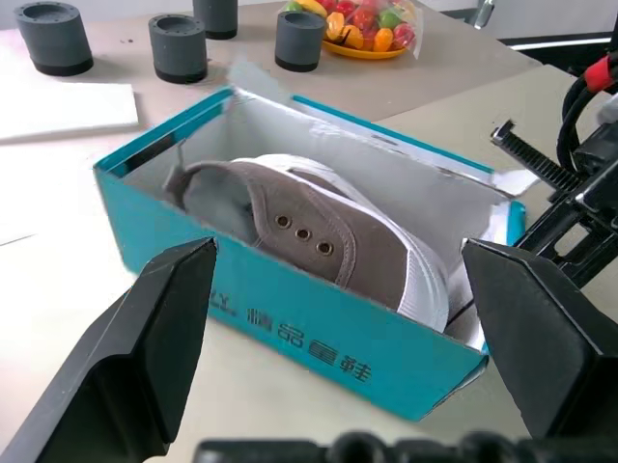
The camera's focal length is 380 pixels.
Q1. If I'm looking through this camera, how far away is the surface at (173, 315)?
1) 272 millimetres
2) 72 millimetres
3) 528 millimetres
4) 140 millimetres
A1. 2) 72 millimetres

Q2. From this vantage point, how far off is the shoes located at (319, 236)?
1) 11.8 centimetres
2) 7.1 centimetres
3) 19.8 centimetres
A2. 3) 19.8 centimetres

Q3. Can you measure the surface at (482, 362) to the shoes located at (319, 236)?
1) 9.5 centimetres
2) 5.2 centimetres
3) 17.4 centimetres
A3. 1) 9.5 centimetres

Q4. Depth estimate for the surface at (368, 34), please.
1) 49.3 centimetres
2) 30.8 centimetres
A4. 1) 49.3 centimetres

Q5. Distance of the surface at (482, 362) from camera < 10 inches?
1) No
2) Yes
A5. 2) Yes

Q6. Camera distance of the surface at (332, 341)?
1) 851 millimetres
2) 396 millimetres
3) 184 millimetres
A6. 3) 184 millimetres

